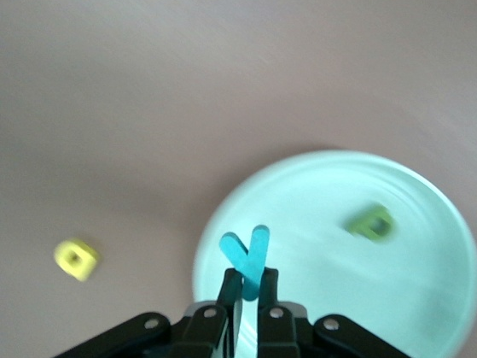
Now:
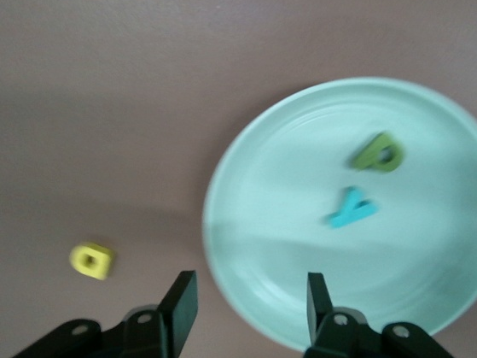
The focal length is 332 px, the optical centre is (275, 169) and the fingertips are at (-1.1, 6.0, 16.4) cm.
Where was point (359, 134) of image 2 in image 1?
[359, 201]
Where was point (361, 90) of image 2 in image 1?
[366, 165]
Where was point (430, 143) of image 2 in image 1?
[420, 225]
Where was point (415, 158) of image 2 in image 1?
[405, 235]
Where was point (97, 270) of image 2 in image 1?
[80, 269]
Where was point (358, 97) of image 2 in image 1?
[366, 170]
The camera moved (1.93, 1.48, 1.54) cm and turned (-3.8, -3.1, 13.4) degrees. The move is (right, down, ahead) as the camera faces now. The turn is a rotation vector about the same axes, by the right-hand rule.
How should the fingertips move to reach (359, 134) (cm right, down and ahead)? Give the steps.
Same point in image 1: (359, 201)
Lens distortion: small
Without the rotation = (359, 201) rotated by (3.8, 3.1, -13.4) degrees = (381, 157)
Shift in y = 157 - 134 = 23 px
Pixels from centre = 157 - 169 = -12 px
Depth = (focal length * move down - pixels from centre * move ahead) / shift = (332 * 1.48 - (-12) * 1.54) / 23 = (491.36 - (-18.48)) / 23 = 509.84 / 23 = 22.2 cm
Right of the camera = (x - centre x) * depth / focal length = (359 - 275) * 22.2 / 332 = 5.6 cm
Down from the camera = (y - centre y) * depth / focal length = (134 - 169) * 22.2 / 332 = -2.3 cm
Offset = (right, down, depth) - fingertips = (5.6, -2.3, 22.2) - (-1.1, 6.0, 16.4) = (6.7, -8.3, 5.8) cm
If I closed now, would that point be between the fingertips? no
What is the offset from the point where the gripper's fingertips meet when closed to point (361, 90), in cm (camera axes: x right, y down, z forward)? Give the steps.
Same point in image 1: (366, 165)
Lens distortion: small
Without the rotation = (366, 165) rotated by (3.8, 3.1, -13.4) degrees = (380, 119)
Shift in y = 119 - 90 = 29 px
Pixels from centre = 119 - 169 = -50 px
Depth = (focal length * move down - pixels from centre * move ahead) / shift = (332 * 1.48 - (-50) * 1.54) / 29 = (491.36 - (-77)) / 29 = 568.36 / 29 = 19.6 cm
Right of the camera = (x - centre x) * depth / focal length = (361 - 275) * 19.6 / 332 = 5.1 cm
Down from the camera = (y - centre y) * depth / focal length = (90 - 169) * 19.6 / 332 = -4.7 cm
Offset = (right, down, depth) - fingertips = (5.1, -4.7, 19.6) - (-1.1, 6.0, 16.4) = (6.2, -10.7, 3.2) cm
If I closed now, would that point be between the fingertips? no
